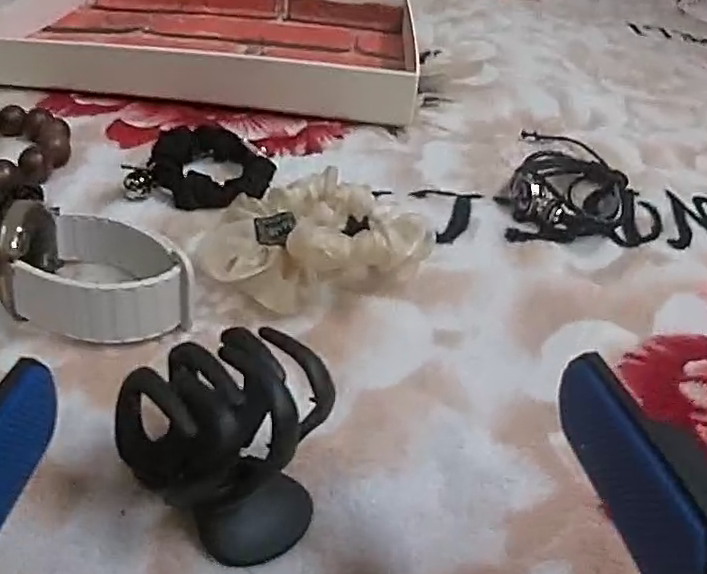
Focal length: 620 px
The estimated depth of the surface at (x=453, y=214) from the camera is 28 cm.
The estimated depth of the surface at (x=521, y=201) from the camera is 29 cm.
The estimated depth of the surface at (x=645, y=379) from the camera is 20 cm.
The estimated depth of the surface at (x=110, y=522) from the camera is 14 cm.
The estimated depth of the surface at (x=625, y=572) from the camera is 14 cm.
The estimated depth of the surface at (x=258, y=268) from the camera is 21 cm.
